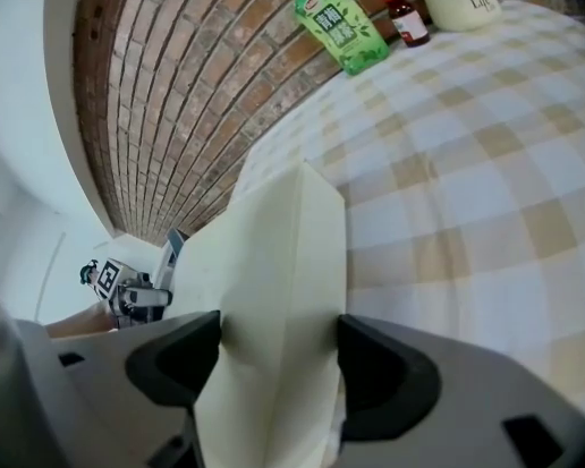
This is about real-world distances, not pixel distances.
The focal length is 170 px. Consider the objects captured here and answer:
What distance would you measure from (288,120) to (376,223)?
36.5 cm

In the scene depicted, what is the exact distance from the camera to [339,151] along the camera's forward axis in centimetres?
19.2

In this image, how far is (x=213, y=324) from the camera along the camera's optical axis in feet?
0.261

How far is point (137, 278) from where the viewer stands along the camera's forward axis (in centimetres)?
26.2

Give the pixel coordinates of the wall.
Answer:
(174, 75)

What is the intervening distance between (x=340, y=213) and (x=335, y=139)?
0.131m

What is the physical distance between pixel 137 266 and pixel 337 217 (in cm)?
271.7

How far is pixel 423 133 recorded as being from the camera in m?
0.120

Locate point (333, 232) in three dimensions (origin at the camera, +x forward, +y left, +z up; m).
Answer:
(0.108, -0.026, 0.001)

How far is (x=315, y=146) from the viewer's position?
23.4cm

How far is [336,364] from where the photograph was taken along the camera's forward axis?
3.31 inches

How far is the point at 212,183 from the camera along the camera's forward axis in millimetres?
668

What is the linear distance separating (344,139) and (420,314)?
0.648ft

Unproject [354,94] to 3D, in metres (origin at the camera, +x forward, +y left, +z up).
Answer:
(0.218, -0.102, 0.218)

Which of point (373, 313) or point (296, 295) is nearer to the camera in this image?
point (296, 295)

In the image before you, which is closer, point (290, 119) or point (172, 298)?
point (172, 298)

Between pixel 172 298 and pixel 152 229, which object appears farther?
pixel 152 229

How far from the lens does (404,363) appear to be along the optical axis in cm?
4.1
